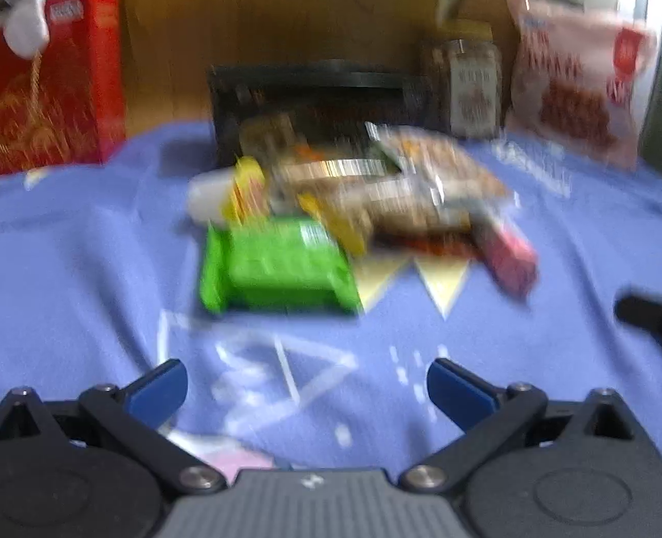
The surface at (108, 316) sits 175 millimeters from the camera.
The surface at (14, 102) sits 263 millimeters from the camera.
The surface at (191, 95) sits 435 millimeters from the camera.
